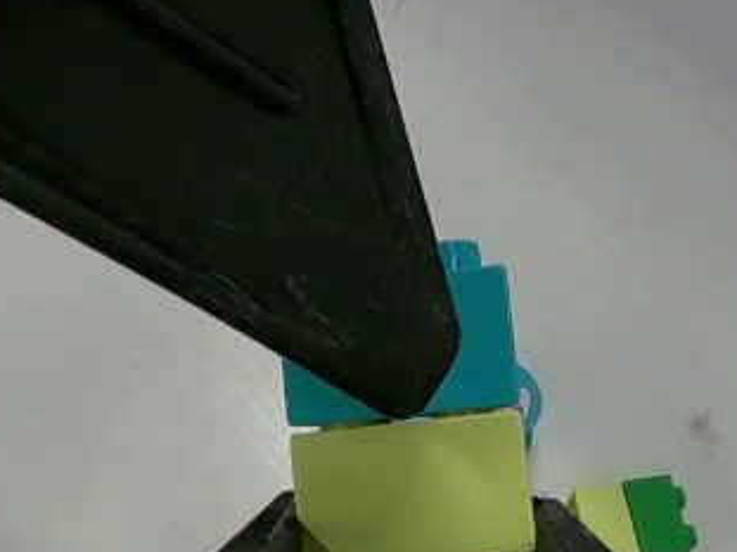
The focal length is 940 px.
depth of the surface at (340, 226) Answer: approximately 10.5 cm
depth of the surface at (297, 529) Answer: approximately 12.6 cm
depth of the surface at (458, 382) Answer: approximately 12.3 cm
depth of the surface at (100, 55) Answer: approximately 10.0 cm
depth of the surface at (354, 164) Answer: approximately 10.5 cm
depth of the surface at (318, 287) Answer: approximately 10.6 cm
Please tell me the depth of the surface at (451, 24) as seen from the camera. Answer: approximately 53.2 cm
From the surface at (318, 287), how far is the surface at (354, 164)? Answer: approximately 1.4 cm
